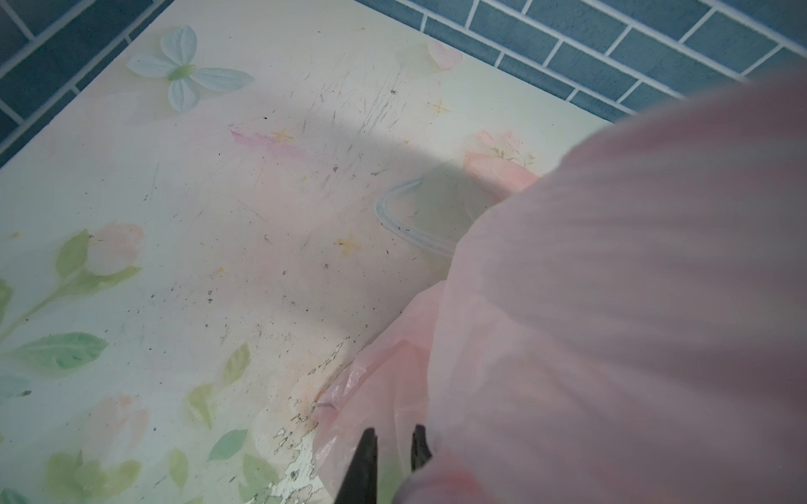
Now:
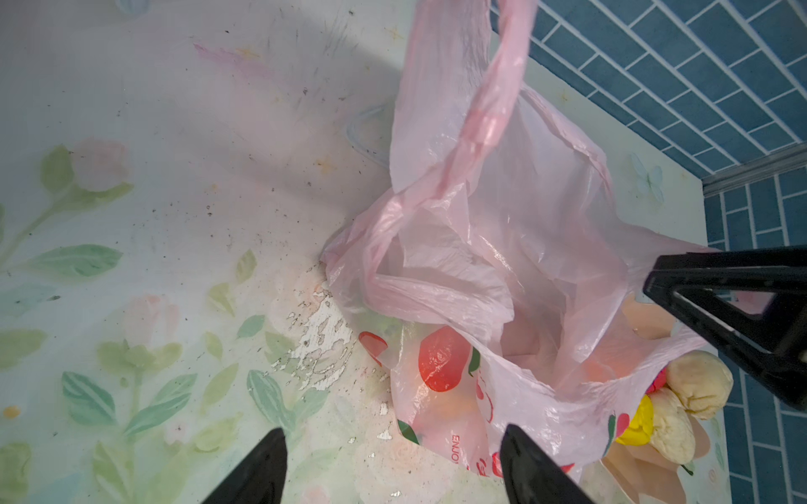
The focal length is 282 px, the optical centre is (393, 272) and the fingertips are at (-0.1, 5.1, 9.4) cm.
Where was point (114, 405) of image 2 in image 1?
out of view
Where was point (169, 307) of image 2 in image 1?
[139, 412]
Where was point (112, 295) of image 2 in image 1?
[83, 393]
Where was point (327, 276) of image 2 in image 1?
[333, 384]
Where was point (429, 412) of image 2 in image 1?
out of view
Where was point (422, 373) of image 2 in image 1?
out of view
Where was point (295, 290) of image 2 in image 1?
[290, 397]
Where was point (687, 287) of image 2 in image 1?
out of view
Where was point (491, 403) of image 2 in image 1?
out of view
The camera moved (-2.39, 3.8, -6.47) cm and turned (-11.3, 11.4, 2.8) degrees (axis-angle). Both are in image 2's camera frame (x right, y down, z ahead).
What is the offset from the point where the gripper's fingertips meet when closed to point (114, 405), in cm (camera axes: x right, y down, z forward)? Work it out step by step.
Same point in image 1: out of view, so can't triangulate
Depth by eye ≈ 22.2 cm
Right of the camera ≈ -22.0 cm
Down from the camera ≈ 9.7 cm
Offset = (right, down, depth) - fingertips = (-22.0, 9.7, 22.2) - (-0.1, 5.1, 9.4) = (-21.9, 4.6, 12.8) cm
Between the fingers? no
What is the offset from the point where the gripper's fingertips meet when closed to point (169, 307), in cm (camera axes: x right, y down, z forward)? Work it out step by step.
Same point in image 1: (139, 412)
Lens distortion: small
With the camera's turn undone = (139, 412) rotated by (11.3, -11.4, -2.8) degrees = (53, 386)
Disparity in x = 53 - 169 = -116 px
Pixels from centre = 53 - 393 = -340 px
Depth = (focal length × move right - pixels from centre × move ahead) / disparity = (282 × (-2.39) - (-340) × (-6.47)) / (-116) = (-673.98 - 2199.8) / (-116) = -2873.78 / (-116) = 24.8 cm
Right of the camera ≈ -19.7 cm
Down from the camera ≈ 2.8 cm
Offset = (right, down, depth) - fingertips = (-19.7, 2.8, 24.8) - (-0.1, 5.1, 9.4) = (-19.6, -2.3, 15.4) cm
Between the fingers? no
